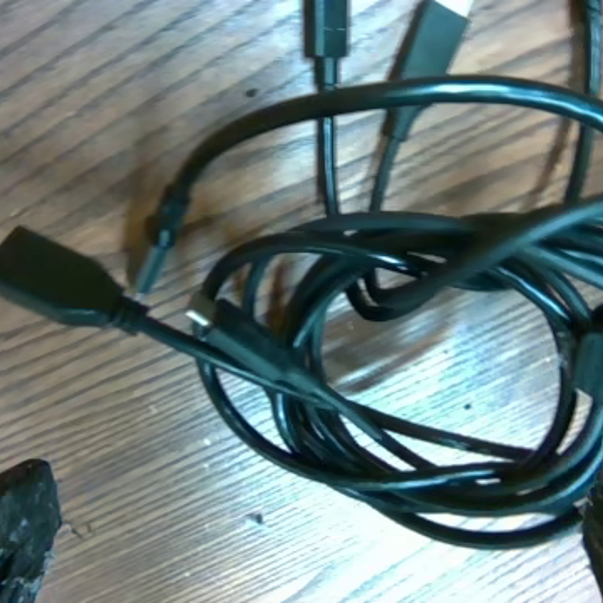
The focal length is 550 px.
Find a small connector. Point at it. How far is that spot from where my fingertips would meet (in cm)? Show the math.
Where the fingertips would meet: pixel (322, 495), depth ≈ 9.5 cm
Small connector: pixel (34, 270), depth ≈ 12.6 cm
Ahead = object depth - fingertip depth = 12.6 - 9.5 = 3.1 cm
Right of the fingertips ≈ -6.7 cm
Down from the fingertips ≈ -4.1 cm
Distance = √(ahead² + right² + down²) = √(3.1² + (-6.7)² + (-4.1)²) = 8.4 cm
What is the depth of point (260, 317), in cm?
17.7
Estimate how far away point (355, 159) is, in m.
0.164
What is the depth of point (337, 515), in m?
0.215
